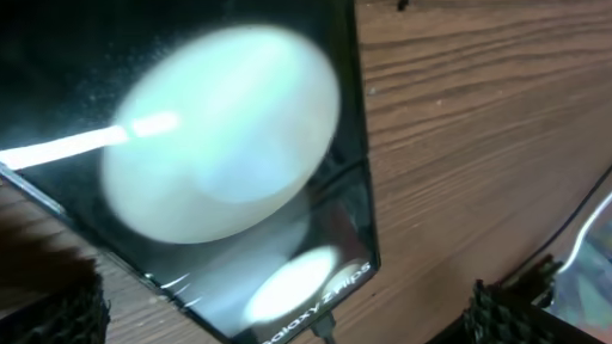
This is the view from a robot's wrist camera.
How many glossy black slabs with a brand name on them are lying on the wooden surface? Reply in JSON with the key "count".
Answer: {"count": 1}
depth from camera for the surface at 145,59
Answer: 0.065 m
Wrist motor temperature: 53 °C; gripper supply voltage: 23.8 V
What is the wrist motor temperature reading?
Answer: It reads 53 °C.
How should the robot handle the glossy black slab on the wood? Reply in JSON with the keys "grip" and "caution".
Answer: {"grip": "gentle, by the edges", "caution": "avoid scratching the shiny surface or pulling on the cord"}
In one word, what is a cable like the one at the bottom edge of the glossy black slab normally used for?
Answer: Charging
